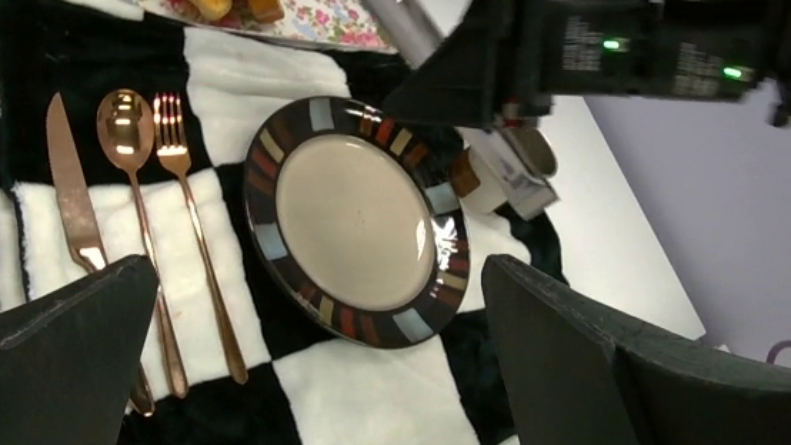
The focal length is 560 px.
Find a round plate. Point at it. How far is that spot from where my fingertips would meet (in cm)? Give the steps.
Where the fingertips would meet: pixel (316, 265), depth ≈ 14.9 cm
Round plate: pixel (354, 214), depth ≈ 47.1 cm
Forward = object depth - fingertip depth = 47.1 - 14.9 = 32.2 cm
Right of the fingertips ≈ 2.0 cm
Down from the fingertips ≈ -0.8 cm
Straight-line distance = √(forward² + right² + down²) = √(32.2² + 2.0² + (-0.8)²) = 32.3 cm
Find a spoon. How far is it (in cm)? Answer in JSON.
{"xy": [123, 114], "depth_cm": 37.6}
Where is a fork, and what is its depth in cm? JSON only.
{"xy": [173, 154], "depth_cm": 40.4}
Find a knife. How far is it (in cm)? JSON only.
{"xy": [74, 207], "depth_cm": 34.5}
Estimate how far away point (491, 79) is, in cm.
32.5
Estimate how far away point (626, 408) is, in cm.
7.5
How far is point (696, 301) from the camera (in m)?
0.777
